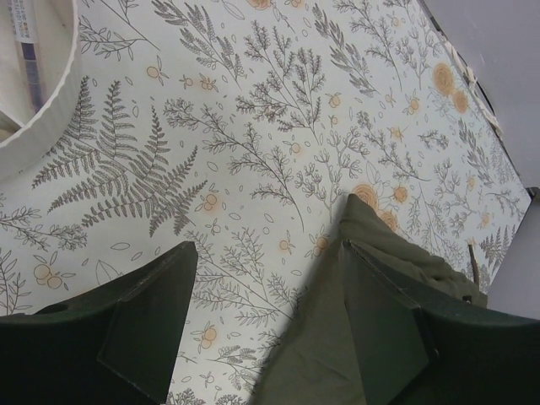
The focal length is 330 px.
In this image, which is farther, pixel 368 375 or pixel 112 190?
pixel 112 190

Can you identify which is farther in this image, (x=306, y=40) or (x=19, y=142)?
(x=306, y=40)

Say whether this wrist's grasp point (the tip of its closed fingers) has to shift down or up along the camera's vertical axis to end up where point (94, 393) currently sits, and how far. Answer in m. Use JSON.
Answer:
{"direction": "down", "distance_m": 0.020}

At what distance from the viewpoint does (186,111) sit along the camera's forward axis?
25.9cm

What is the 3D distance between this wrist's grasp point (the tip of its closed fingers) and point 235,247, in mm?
132

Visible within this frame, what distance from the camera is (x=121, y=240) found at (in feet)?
0.778

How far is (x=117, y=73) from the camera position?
237 millimetres

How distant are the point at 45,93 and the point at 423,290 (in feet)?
0.672

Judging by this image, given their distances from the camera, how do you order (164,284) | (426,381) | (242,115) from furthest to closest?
(242,115)
(164,284)
(426,381)

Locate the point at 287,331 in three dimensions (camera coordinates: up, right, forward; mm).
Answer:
(-113, 15, 299)

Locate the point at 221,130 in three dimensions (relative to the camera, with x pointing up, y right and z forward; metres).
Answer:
(0.062, -0.040, 0.273)

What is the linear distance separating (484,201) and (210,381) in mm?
408

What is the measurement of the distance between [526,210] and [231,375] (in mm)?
530

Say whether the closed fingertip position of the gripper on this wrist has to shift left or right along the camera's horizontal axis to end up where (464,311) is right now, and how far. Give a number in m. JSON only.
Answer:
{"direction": "right", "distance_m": 0.044}

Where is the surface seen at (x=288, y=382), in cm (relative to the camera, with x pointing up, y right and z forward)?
(-15.1, 1.5, 28.2)

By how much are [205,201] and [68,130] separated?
106 millimetres

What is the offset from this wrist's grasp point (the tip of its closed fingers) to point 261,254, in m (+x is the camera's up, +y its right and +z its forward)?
(-0.023, -0.007, 0.139)

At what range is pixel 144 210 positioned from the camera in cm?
24.5

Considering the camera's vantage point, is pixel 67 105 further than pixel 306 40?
No

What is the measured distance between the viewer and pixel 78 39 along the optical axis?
14.7 cm

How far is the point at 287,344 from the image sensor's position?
28.2 cm

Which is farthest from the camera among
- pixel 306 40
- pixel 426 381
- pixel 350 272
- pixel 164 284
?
pixel 306 40

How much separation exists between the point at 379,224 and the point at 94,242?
0.244m

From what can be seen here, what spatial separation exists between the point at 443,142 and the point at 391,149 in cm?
9.1

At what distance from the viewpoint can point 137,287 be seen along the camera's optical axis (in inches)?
3.61

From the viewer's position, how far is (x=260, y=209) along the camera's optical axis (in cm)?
28.8

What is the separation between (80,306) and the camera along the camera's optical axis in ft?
0.251
